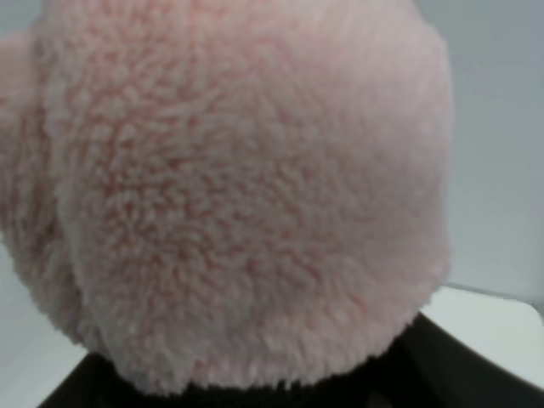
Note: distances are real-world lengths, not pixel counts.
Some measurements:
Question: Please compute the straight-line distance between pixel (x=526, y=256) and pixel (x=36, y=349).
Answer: 59.3 cm

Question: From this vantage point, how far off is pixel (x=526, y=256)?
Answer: 66.1 cm

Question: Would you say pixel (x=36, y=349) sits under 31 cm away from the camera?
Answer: no

